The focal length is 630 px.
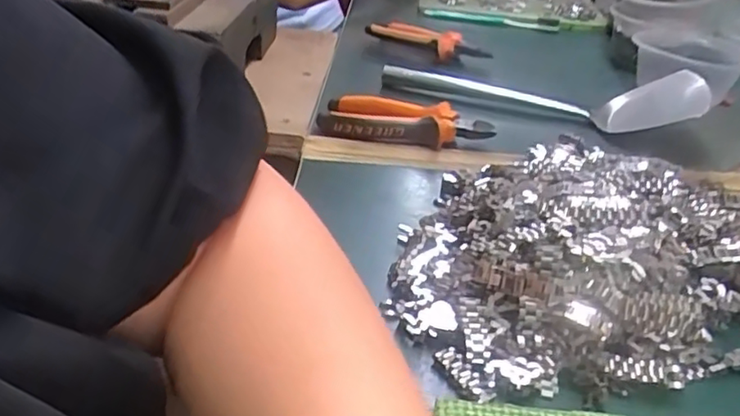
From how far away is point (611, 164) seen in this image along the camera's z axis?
0.477 metres

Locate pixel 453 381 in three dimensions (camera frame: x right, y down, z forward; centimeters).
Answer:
(4.3, 9.0, 33.1)

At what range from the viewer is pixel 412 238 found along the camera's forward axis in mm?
420

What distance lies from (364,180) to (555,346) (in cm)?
22.9

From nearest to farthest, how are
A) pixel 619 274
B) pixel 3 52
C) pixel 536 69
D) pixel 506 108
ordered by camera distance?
pixel 3 52 → pixel 619 274 → pixel 506 108 → pixel 536 69

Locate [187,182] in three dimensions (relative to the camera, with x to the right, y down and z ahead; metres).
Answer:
(-0.064, -0.009, 0.223)

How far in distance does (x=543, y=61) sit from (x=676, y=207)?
0.566m

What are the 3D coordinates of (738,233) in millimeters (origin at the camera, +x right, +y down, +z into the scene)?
(244, 17, 419)

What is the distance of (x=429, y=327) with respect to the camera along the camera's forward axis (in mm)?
352

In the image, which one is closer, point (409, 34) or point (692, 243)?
point (692, 243)

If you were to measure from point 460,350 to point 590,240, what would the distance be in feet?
0.354

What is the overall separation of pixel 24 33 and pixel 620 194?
35.9cm

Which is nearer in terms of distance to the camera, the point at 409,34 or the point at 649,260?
the point at 649,260

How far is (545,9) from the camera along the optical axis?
0.998 metres

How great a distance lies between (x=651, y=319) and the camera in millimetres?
343

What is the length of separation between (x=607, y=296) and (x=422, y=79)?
0.382 meters

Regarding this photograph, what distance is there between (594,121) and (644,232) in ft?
0.792

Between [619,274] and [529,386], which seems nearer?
[529,386]

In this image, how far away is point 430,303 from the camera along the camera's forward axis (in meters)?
0.365

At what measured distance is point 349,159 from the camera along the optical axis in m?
0.545

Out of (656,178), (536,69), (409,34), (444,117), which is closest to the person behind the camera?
(656,178)

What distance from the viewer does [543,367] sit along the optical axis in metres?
0.336

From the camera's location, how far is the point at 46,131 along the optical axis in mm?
196
